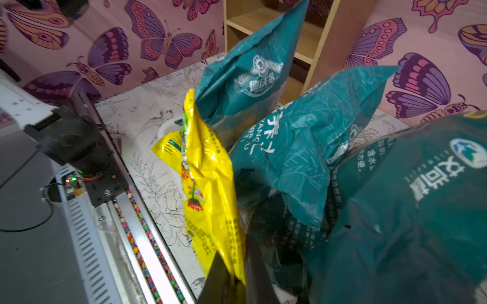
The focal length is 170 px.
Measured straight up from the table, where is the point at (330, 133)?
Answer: Approx. 261 mm
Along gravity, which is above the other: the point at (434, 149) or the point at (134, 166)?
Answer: The point at (434, 149)
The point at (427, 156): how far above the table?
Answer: Approx. 295 mm
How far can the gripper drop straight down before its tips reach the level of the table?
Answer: Approx. 263 mm
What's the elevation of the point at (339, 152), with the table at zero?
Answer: Approx. 249 mm
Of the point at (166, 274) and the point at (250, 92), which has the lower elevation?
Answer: The point at (166, 274)
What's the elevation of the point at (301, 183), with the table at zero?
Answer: Approx. 273 mm
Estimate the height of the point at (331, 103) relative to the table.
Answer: Approx. 270 mm
